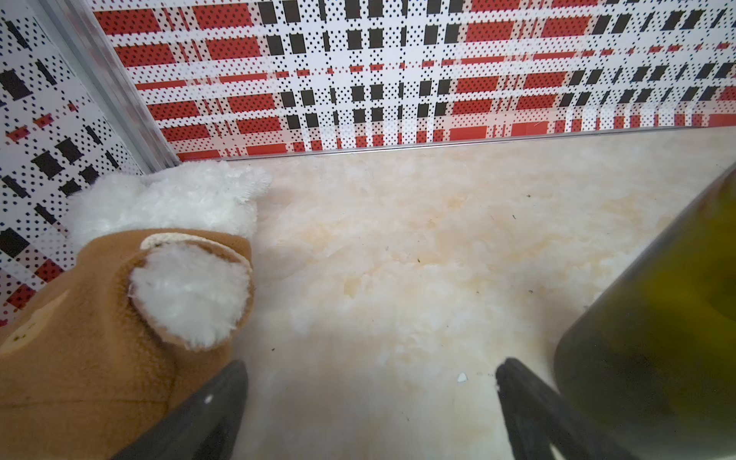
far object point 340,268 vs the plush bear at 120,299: Point 340,268
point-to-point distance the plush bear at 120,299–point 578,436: 17.5 centimetres
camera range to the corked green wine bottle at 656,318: 11.5 centimetres
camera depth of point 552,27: 37.8 centimetres
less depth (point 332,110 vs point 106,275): Point 106,275
